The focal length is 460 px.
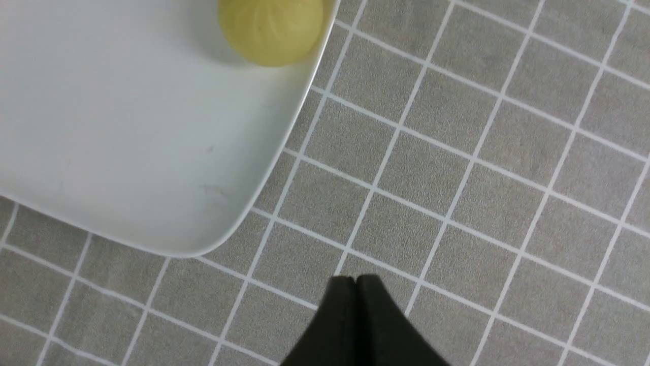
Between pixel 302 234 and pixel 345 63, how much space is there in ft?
0.343

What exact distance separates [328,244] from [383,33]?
130mm

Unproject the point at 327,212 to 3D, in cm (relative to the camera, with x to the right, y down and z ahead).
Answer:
(-0.4, 1.2, 27.5)

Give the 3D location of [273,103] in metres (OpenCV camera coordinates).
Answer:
(-0.035, -0.051, 0.267)

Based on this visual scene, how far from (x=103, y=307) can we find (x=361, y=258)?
6.08 inches

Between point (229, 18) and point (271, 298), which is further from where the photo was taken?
point (271, 298)

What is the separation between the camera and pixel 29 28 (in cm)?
26.5

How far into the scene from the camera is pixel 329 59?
0.897 ft

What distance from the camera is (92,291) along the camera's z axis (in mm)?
272

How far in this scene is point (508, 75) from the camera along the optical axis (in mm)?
276

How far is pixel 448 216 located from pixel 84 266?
218 millimetres

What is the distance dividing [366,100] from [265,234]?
10.0 cm

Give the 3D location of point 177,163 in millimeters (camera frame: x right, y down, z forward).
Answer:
(-91, -16, 269)

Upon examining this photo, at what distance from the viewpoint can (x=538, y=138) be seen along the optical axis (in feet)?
0.907

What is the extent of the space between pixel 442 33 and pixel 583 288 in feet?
0.571

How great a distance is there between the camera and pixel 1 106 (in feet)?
0.870

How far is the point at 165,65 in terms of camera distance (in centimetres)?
26.8

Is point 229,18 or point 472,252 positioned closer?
point 229,18

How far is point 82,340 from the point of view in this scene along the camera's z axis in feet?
0.894

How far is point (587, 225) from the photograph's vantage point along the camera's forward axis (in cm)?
27.7
